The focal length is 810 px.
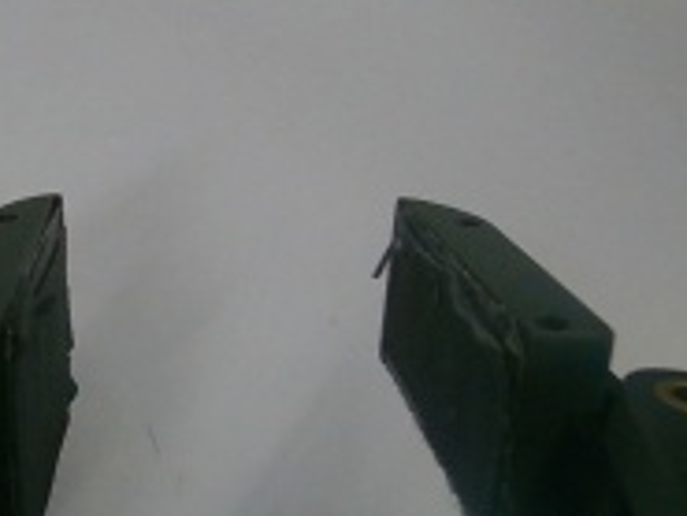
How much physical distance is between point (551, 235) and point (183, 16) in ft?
0.310

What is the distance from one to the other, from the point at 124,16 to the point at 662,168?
0.444ft

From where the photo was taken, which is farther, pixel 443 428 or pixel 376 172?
pixel 376 172

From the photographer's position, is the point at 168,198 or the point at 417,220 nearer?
the point at 417,220

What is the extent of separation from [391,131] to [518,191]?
0.032m

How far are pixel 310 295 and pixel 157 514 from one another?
0.169 feet

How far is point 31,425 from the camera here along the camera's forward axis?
0.080 metres

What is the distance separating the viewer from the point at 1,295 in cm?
7.8

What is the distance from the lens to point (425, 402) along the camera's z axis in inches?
4.05

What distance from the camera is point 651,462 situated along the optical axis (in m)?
0.072

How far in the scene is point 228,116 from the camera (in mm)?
165

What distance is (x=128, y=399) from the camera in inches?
5.36

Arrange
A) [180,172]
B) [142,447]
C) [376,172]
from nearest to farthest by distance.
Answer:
[142,447] < [180,172] < [376,172]

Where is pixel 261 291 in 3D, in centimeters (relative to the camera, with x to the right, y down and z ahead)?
(-1.6, 0.6, 15.5)

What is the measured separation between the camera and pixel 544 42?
0.213 m

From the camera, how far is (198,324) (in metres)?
0.147

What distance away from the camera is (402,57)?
0.192m

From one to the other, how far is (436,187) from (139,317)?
0.243 feet

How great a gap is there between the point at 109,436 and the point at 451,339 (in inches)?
2.64

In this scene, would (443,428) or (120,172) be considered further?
(120,172)

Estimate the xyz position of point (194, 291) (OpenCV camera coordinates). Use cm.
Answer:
(-2.8, 0.6, 14.9)

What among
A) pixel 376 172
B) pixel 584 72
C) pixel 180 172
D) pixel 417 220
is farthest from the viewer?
pixel 584 72

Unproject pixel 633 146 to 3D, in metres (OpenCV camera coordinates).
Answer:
(0.068, -0.027, 0.214)
